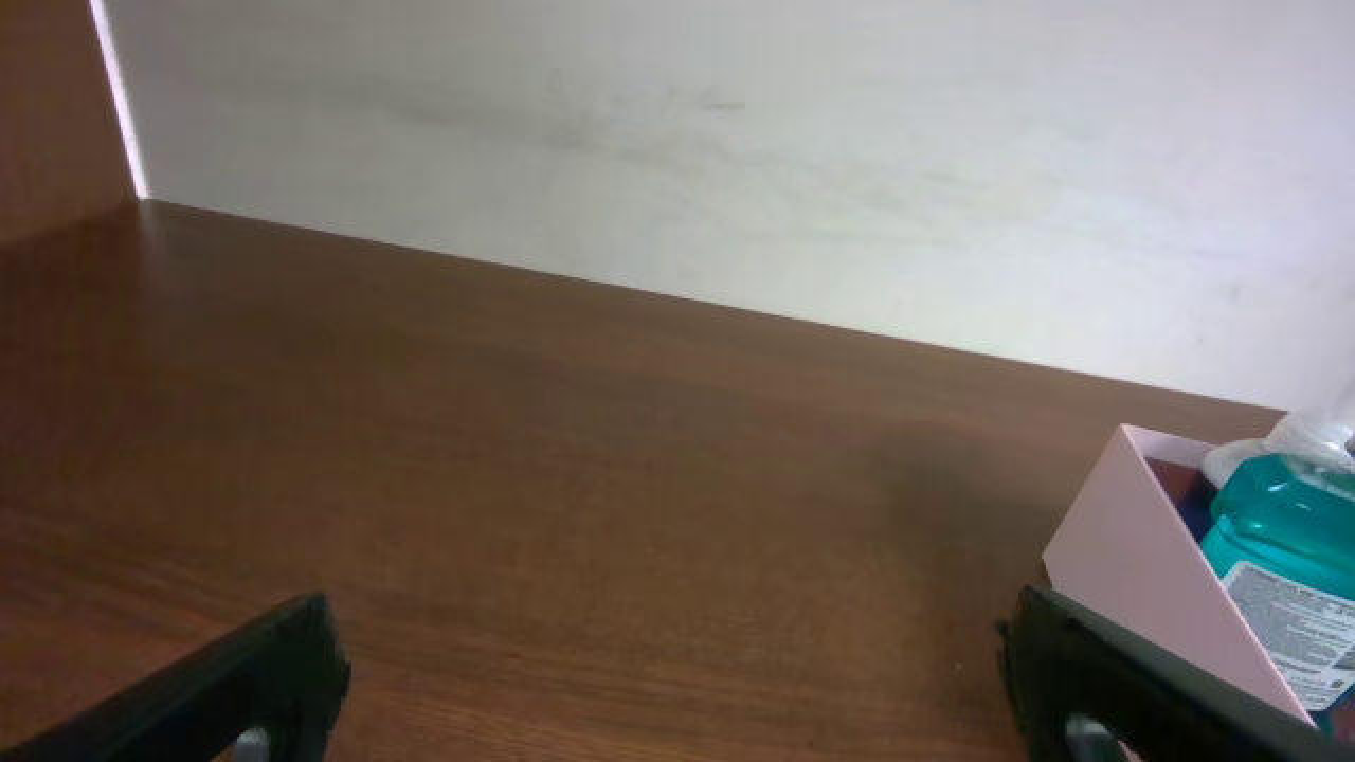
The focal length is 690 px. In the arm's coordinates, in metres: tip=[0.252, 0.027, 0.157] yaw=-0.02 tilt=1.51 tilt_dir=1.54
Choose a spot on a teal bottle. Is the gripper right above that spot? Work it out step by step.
Teal bottle: at (1277, 547)
Spot straight below the gripper: below the image
Offset right in the image: about 0.232 m
Offset up in the image: about 0.119 m
Image right, in the arm's axes = (cos(yaw), sin(yaw)) = (cos(-0.02), sin(-0.02)) = (1.000, -0.020)
Image up, in the arm's axes = (-sin(yaw), cos(yaw)) = (0.020, 1.000)
Move = offset right * image right + offset up * image up = 0.232 * (1.000, -0.020) + 0.119 * (0.020, 1.000) = (0.234, 0.114) m
Goal = tip + move = (0.252, 0.027) + (0.234, 0.114) = (0.486, 0.141) m
Distance to move = sqrt(0.234^2 + 0.114^2) = 0.260 m
Lined up (within 0.02 m)? 0.260 >= 0.02, so no
